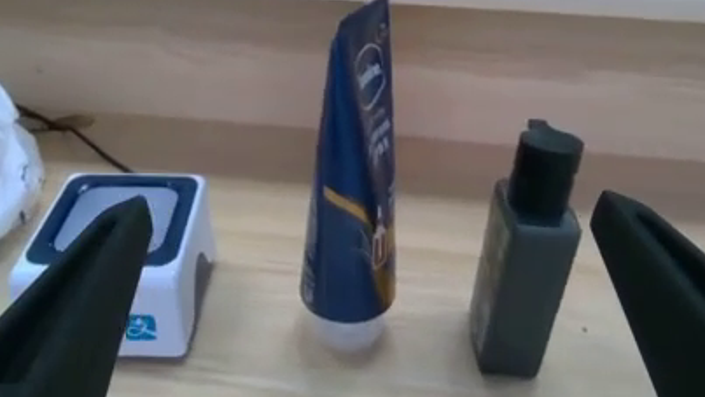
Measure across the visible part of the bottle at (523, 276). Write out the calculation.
Actual span ≈ 14.2 cm
Edges: (504, 375), (553, 128)
Apparent span = √((553 - 504)² + (375 - 128)²) = 252 px
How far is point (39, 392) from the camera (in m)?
0.074
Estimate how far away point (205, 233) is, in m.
0.386
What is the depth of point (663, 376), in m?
0.098
